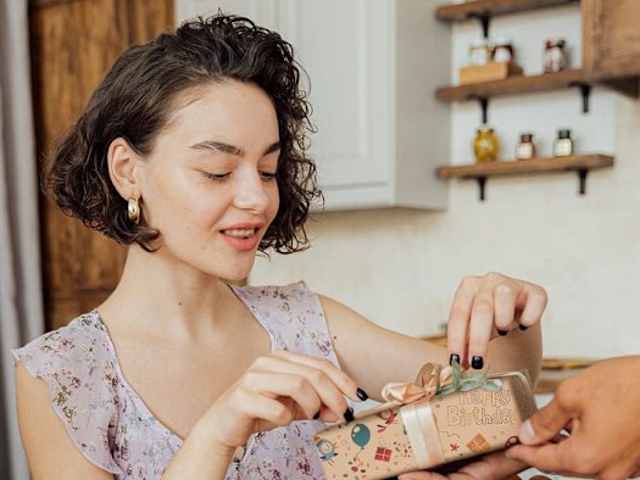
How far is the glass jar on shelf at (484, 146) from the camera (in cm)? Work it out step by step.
Edges: (486, 125), (486, 162)
True span ≈ 11.4 cm
Apparent span = 162 - 125 = 37 px
Focal length ≈ 870 px
Distance from the camera = focal length · true span / apparent span = 870 · 11.4 / 37 = 268.1 cm
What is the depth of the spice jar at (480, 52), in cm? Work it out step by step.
Edges: (479, 41), (479, 64)
True span ≈ 6.9 cm
Apparent span = 64 - 41 = 23 px
Distance from the camera = focal length · true span / apparent span = 870 · 6.9 / 23 = 261.0 cm
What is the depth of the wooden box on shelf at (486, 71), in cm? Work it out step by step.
Edges: (458, 76), (521, 67)
True span ≈ 18.7 cm
Apparent span = √((521 - 458)² + (76 - 67)²) = 64 px
Distance from the camera = focal length · true span / apparent span = 870 · 18.7 / 64 = 254.2 cm
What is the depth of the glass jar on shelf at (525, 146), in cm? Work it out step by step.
Edges: (525, 133), (525, 159)
True span ≈ 7.9 cm
Apparent span = 159 - 133 = 26 px
Distance from the camera = focal length · true span / apparent span = 870 · 7.9 / 26 = 264.3 cm
